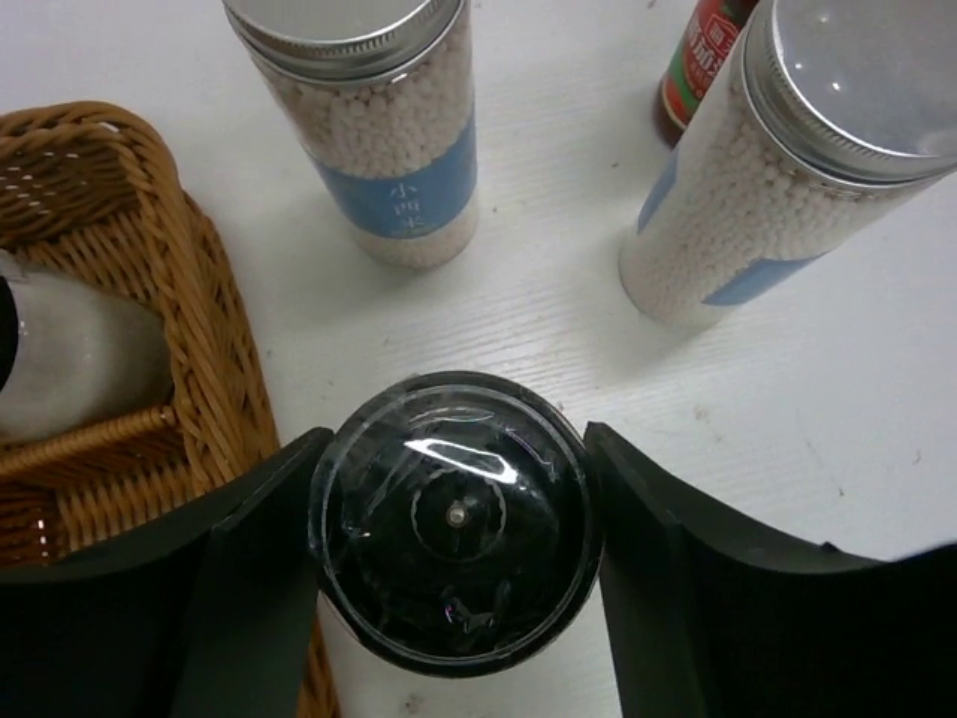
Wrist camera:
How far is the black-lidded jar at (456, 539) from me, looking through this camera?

About 11.2 centimeters

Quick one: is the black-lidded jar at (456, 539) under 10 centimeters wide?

Yes

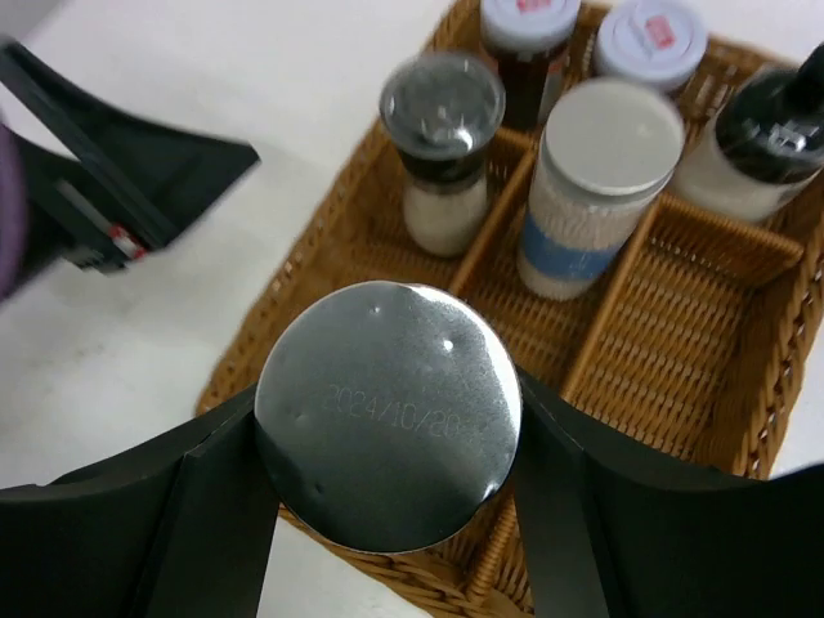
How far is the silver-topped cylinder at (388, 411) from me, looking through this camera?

About 10.3 centimeters

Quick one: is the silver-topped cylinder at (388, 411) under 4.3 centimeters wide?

No

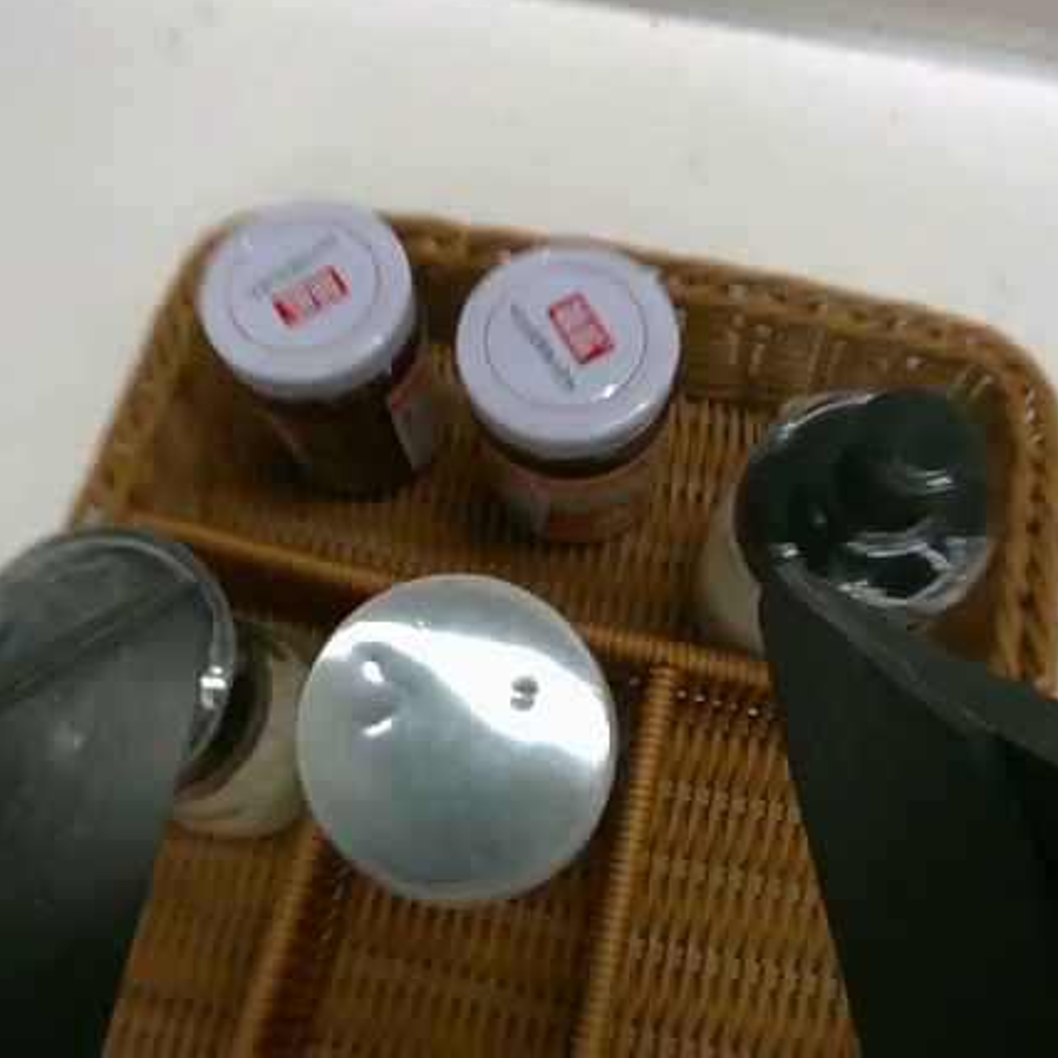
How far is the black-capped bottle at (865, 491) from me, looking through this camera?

About 21.2 centimeters

